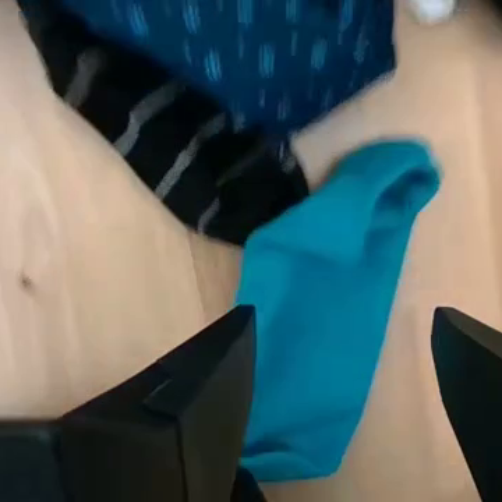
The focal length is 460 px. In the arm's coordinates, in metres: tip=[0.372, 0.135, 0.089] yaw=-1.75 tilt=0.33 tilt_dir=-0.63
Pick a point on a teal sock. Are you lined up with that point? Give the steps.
Teal sock: pixel (329, 328)
Spot straight below the gripper: (307, 286)
Error right in the picture ≈ 0.009 m
Error up in the picture ≈ -0.019 m
Picture right, in the arm's axes = (cos(yaw), sin(yaw)) = (cos(-1.75), sin(-1.75)) = (-0.178, -0.984)
Picture up, in the arm's axes = (-sin(yaw), cos(yaw)) = (0.984, -0.178)
Move = error right × picture right + error up × picture up = 0.009 × (-0.178, -0.984) + (-0.019) × (0.984, -0.178) = (-0.020, -0.005) m
New position = tip + move = (0.372, 0.135) + (-0.020, -0.005) = (0.352, 0.130) m
Distance to move = √((-0.020)² + (-0.005)²) = 0.021 m
Lined up (within 0.02 m)? 0.021 ≥ 0.02, so no
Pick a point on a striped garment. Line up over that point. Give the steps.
Striped garment: pixel (176, 147)
Spot straight below the gripper: (307, 286)
Error right in the picture ≈ -0.052 m
Error up in the picture ≈ 0.056 m
Picture right, in the arm's axes = (cos(yaw), sin(yaw)) = (cos(-1.75), sin(-1.75)) = (-0.178, -0.984)
Picture up, in the arm's axes = (-sin(yaw), cos(yaw)) = (0.984, -0.178)
Move = error right × picture right + error up × picture up = -0.052 × (-0.178, -0.984) + 0.056 × (0.984, -0.178) = (0.064, 0.041) m
New position = tip + move = (0.372, 0.135) + (0.064, 0.041) = (0.436, 0.176) m
Distance to move = √(0.064² + 0.041²) = 0.076 m
Already lined up (within 0.02 m)? 0.076 ≥ 0.02, so no
